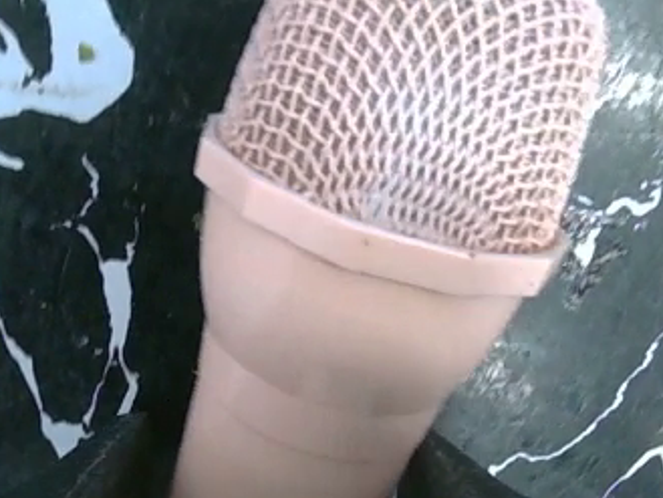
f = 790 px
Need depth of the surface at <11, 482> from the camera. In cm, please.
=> Approximately 14.7 cm.
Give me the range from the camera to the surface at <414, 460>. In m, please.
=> Approximately 0.131 m.
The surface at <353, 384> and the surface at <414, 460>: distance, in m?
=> About 0.033 m.
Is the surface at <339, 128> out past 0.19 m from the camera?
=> Nope
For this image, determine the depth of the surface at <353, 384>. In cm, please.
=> Depth: 10.4 cm.
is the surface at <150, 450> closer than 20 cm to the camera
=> Yep
